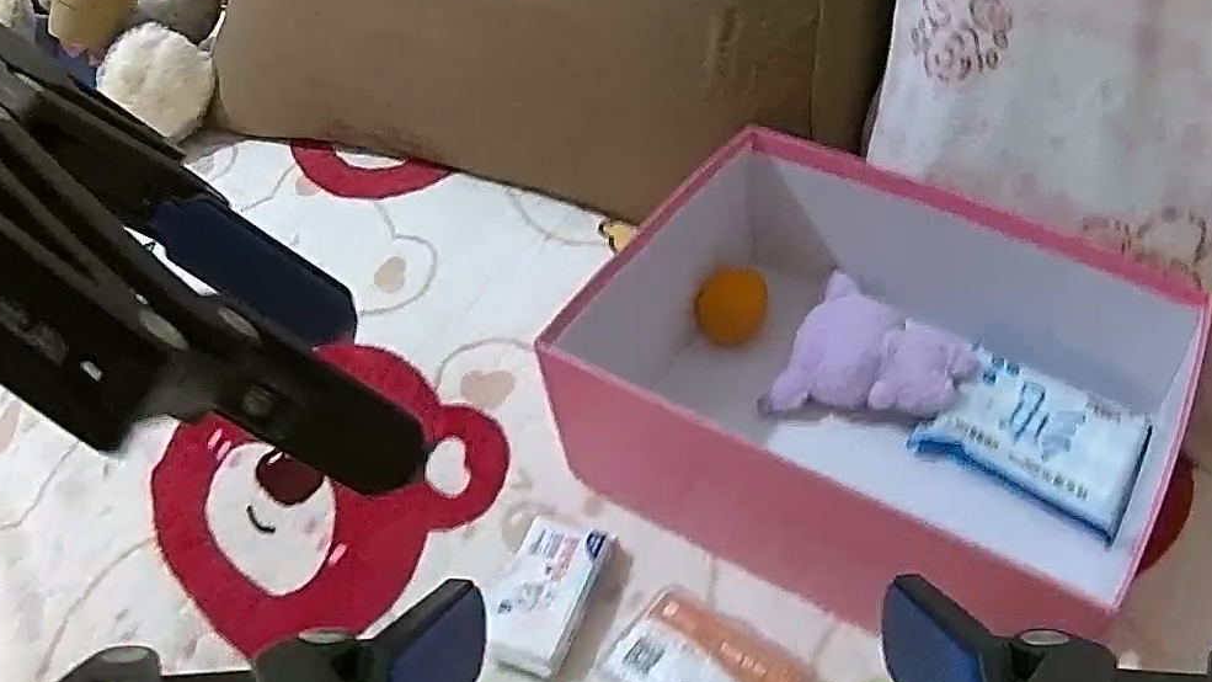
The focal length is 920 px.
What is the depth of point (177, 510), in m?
0.504
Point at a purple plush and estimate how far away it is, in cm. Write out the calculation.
Pixel: (857, 350)
Endpoints: (795, 338), (930, 415)
Size in pixels = sqrt((930 - 795)**2 + (415 - 338)**2) = 155 px
Real size ~ 8.9 cm
Distance = focal length * real size / size in pixels = 920 * 8.9 / 155 = 52.8 cm
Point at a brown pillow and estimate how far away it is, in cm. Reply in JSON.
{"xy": [370, 27], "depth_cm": 65.4}
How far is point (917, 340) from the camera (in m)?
0.506
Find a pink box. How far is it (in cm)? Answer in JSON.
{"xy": [822, 505], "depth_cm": 37.6}
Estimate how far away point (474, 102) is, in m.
0.636
